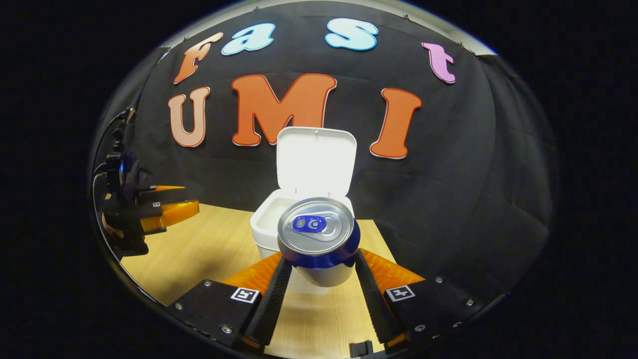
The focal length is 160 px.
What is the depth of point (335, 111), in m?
0.449
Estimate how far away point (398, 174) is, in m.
0.576
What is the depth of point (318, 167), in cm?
37.5
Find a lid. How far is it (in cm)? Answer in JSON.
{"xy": [315, 150], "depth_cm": 35.7}
